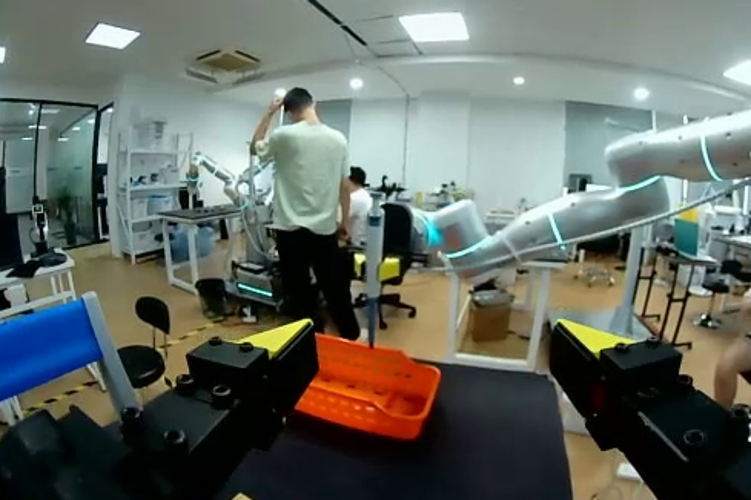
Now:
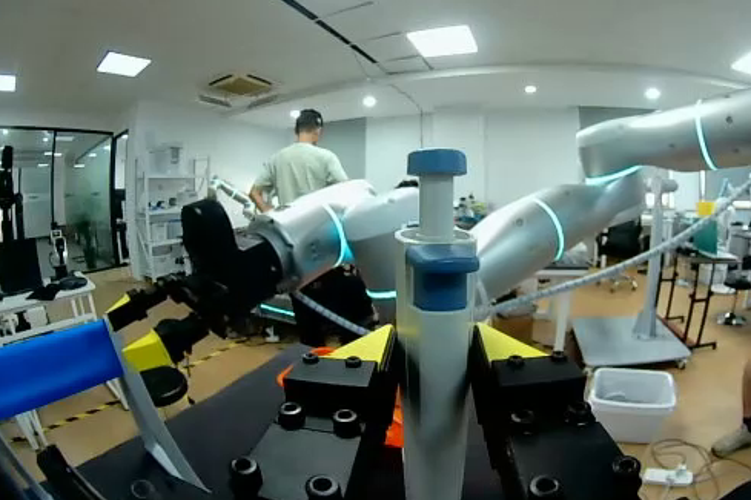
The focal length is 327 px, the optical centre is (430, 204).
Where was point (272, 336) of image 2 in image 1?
[249, 316]
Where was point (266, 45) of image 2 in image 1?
[256, 21]
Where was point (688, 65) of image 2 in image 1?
[680, 68]
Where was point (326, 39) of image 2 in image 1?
[317, 18]
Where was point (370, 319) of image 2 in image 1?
[350, 303]
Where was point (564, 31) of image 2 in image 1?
[557, 25]
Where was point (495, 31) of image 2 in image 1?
[487, 21]
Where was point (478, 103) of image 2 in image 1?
[465, 91]
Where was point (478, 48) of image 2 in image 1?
[469, 36]
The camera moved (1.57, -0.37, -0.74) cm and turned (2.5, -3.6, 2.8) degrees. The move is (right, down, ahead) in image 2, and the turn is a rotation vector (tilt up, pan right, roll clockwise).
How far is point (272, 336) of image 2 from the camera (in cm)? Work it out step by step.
Match in image 1: (249, 316)
Lens distortion: too large to triangulate
Estimated depth ~ 221.8 cm
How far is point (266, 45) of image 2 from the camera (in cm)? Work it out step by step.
Match in image 1: (256, 21)
Lens distortion: too large to triangulate
Estimated depth ~ 260.0 cm
